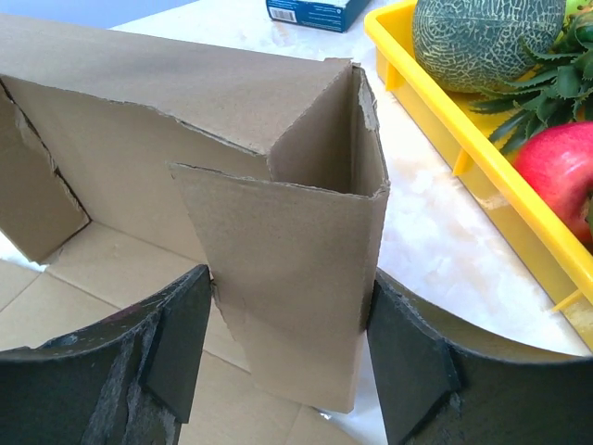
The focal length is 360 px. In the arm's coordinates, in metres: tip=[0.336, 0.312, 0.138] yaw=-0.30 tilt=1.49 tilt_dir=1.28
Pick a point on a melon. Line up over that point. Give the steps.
Melon: pixel (468, 46)
Going straight down, the gripper lands at: (287, 274)
Error right in the image ~ 0.141 m
Error up in the image ~ 0.214 m
Image right, in the arm's axes = (cos(yaw), sin(yaw)) = (cos(-0.30), sin(-0.30)) = (0.955, -0.296)
Image up, in the arm's axes = (-sin(yaw), cos(yaw)) = (0.296, 0.955)
Move = error right * image right + error up * image up = 0.141 * (0.955, -0.296) + 0.214 * (0.296, 0.955) = (0.198, 0.163) m
New position = tip + move = (0.336, 0.312) + (0.198, 0.163) = (0.534, 0.475) m
Length of the move = sqrt(0.198**2 + 0.163**2) = 0.256 m
Lined up to begin with (within 0.02 m)? 0.256 >= 0.02, so no
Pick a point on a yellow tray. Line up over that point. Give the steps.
Yellow tray: pixel (559, 261)
Going straight down, the gripper lands at: (287, 274)
Error right in the image ~ 0.150 m
Error up in the image ~ 0.032 m
Image right, in the arm's axes = (cos(yaw), sin(yaw)) = (cos(-0.30), sin(-0.30)) = (0.955, -0.296)
Image up, in the arm's axes = (-sin(yaw), cos(yaw)) = (0.296, 0.955)
Move = error right * image right + error up * image up = 0.150 * (0.955, -0.296) + 0.032 * (0.296, 0.955) = (0.153, -0.014) m
New position = tip + move = (0.336, 0.312) + (0.153, -0.014) = (0.489, 0.298) m
Length of the move = sqrt(0.153**2 + (-0.014)**2) = 0.154 m
Lined up to begin with (within 0.02 m)? 0.154 >= 0.02, so no
